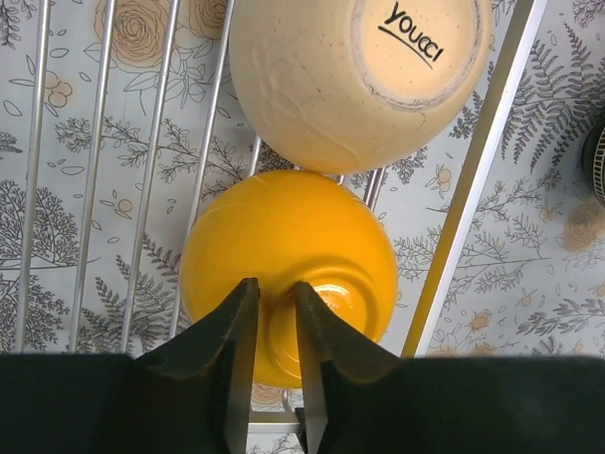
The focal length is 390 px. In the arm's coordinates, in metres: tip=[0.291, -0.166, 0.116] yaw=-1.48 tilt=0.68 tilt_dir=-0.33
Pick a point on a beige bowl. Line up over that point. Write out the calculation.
Beige bowl: at (347, 85)
Spot straight below the gripper: (271, 285)
Gap right in the picture ≈ 0.024 m
Gap up in the picture ≈ 0.074 m
Picture right, in the arm's axes = (cos(yaw), sin(yaw)) = (cos(-1.48), sin(-1.48)) = (0.091, -0.996)
Picture up, in the arm's axes = (-sin(yaw), cos(yaw)) = (0.996, 0.091)
Move = gap right * picture right + gap up * picture up = 0.024 * (0.091, -0.996) + 0.074 * (0.996, 0.091) = (0.076, -0.017) m
Goal = tip + move = (0.291, -0.166) + (0.076, -0.017) = (0.367, -0.183) m
Length of the move = sqrt(0.076^2 + (-0.017)^2) = 0.078 m
Already lined up (within 0.02 m)? 0.078 >= 0.02, so no
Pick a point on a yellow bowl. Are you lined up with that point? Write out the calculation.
Yellow bowl: at (285, 228)
Spot straight below the gripper: (271, 285)
Gap right in the picture ≈ 0.008 m
Gap up in the picture ≈ 0.020 m
Picture right, in the arm's axes = (cos(yaw), sin(yaw)) = (cos(-1.48), sin(-1.48)) = (0.091, -0.996)
Picture up, in the arm's axes = (-sin(yaw), cos(yaw)) = (0.996, 0.091)
Move = gap right * picture right + gap up * picture up = 0.008 * (0.091, -0.996) + 0.020 * (0.996, 0.091) = (0.021, -0.006) m
Goal = tip + move = (0.291, -0.166) + (0.021, -0.006) = (0.312, -0.172) m
Length of the move = sqrt(0.021^2 + (-0.006)^2) = 0.022 m
Lined up (within 0.02 m)? 0.022 >= 0.02, so no
